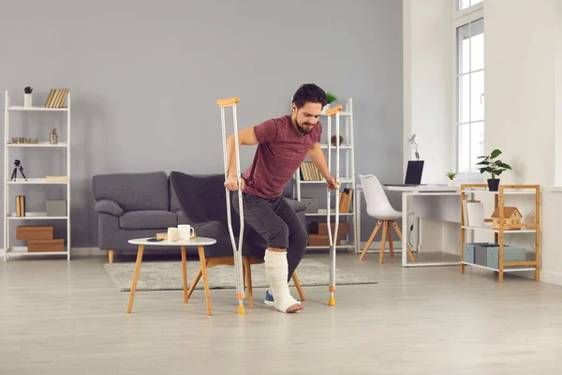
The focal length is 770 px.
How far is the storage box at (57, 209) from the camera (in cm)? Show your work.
Opposite edges: (45, 208), (66, 208)
Physical size ≈ 19.9 cm
Size in pixels = 66 − 45 = 21 px
Depth = focal length × physical size / size in pixels = 770 × 19.9 / 21 = 729.7 cm
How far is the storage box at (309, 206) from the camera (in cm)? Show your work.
Opposite edges: (300, 201), (318, 201)
Physical size ≈ 18.6 cm
Size in pixels = 318 − 300 = 18 px
Depth = focal length × physical size / size in pixels = 770 × 18.6 / 18 = 795.7 cm
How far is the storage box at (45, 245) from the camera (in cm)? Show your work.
Opposite edges: (27, 246), (64, 244)
Physical size ≈ 35.2 cm
Size in pixels = √((64 − 27)² + (246 − 244)²) = 37 px
Depth = focal length × physical size / size in pixels = 770 × 35.2 / 37 = 732.5 cm
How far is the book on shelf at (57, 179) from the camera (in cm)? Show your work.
Opposite edges: (45, 179), (67, 179)
Physical size ≈ 21.4 cm
Size in pixels = 67 − 45 = 22 px
Depth = focal length × physical size / size in pixels = 770 × 21.4 / 22 = 749.0 cm
